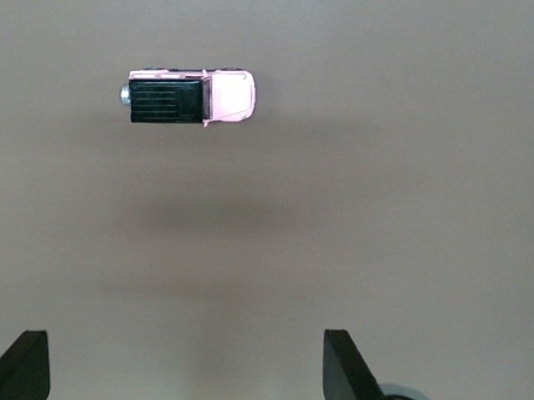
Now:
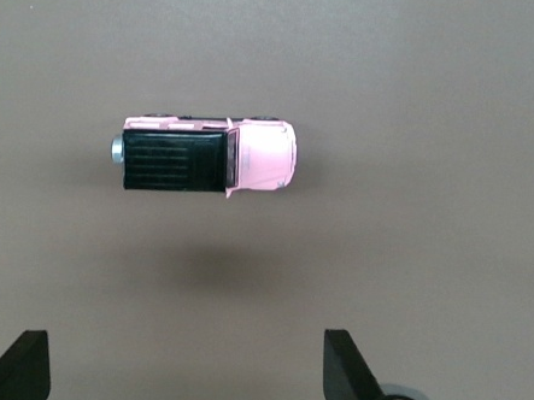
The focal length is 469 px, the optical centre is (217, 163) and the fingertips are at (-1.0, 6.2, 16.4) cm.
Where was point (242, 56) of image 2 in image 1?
[213, 22]
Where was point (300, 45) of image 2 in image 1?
[256, 12]
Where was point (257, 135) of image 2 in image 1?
[225, 81]
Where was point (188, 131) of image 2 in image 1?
[175, 79]
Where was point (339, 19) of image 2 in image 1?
out of view
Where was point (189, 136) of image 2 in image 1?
[176, 83]
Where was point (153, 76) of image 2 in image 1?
[148, 39]
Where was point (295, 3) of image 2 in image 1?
out of view
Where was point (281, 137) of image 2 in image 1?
[242, 83]
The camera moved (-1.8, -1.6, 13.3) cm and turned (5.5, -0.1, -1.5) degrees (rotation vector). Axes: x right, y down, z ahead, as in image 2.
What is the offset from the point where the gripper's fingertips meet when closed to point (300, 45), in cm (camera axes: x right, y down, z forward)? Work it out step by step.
Same point in image 1: (256, 12)
Lens distortion: small
With the camera's turn undone = (256, 12) rotated by (-5.5, 0.1, 1.5) degrees = (259, 61)
Shift in x = 259 - 300 = -41 px
Pixels from centre = 259 - 217 = 42 px
Depth = (focal length * move right - pixels from centre * move ahead) / shift = (469 * (-1.8) - 42 * 13.3) / (-41) = (-844.2 - 558.6) / (-41) = -1402.8 / (-41) = 34.2 cm
Right of the camera = (x - centre x) * depth / focal length = (300 - 217) * 34.2 / 469 = 6.1 cm
Down from the camera = (y - centre y) * depth / focal length = (45 - 163) * 34.2 / 469 = -8.6 cm
From the fingertips = (right, down, depth) - fingertips = (6.1, -8.6, 34.2) - (-1.0, 6.2, 16.4) = (7.1, -14.8, 17.8) cm
Would closing now pinch that exact spot? no
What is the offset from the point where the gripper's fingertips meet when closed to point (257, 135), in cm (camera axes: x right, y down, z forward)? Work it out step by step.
Same point in image 1: (225, 81)
Lens distortion: small
With the camera's turn undone = (225, 81) rotated by (-5.5, 0.1, 1.5) degrees = (227, 127)
Shift in x = 227 - 257 = -30 px
Pixels from centre = 227 - 217 = 10 px
Depth = (focal length * move right - pixels from centre * move ahead) / shift = (469 * (-1.8) - 10 * 13.3) / (-30) = (-844.2 - 133) / (-30) = -977.2 / (-30) = 32.6 cm
Right of the camera = (x - centre x) * depth / focal length = (257 - 217) * 32.6 / 469 = 2.8 cm
Down from the camera = (y - centre y) * depth / focal length = (135 - 163) * 32.6 / 469 = -1.9 cm
From the fingertips = (right, down, depth) - fingertips = (2.8, -1.9, 32.6) - (-1.0, 6.2, 16.4) = (3.8, -8.1, 16.2) cm
Would closing now pinch that exact spot? no
